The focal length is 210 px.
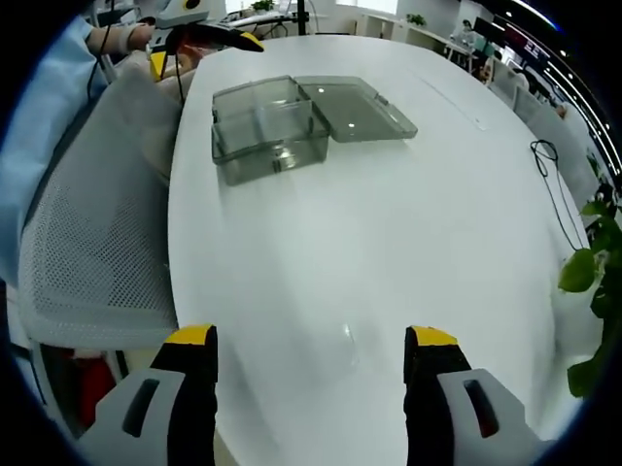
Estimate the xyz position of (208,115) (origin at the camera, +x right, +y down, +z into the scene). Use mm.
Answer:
(-172, -204, 267)

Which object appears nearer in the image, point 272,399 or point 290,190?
point 272,399

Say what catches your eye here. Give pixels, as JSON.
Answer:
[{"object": "grey mesh chair", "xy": [97, 233]}]

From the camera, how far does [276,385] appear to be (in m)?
0.131

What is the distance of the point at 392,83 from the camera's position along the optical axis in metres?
0.323

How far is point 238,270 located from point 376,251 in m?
0.122

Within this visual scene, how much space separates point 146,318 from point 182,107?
0.396m

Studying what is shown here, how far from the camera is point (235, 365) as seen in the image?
13.6 cm

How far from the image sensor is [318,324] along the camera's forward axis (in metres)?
0.152

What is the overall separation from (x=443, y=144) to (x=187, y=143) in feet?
1.260

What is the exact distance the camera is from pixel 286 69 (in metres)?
0.337

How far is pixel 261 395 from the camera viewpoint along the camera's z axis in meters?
0.127

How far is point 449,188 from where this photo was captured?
20.8cm

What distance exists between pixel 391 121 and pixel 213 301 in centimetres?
28.2

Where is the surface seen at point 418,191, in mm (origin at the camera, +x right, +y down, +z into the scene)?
(119, -51, 204)

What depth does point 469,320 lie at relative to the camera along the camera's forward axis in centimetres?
14.7

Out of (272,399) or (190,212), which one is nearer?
(272,399)

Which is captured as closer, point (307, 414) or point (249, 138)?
point (307, 414)
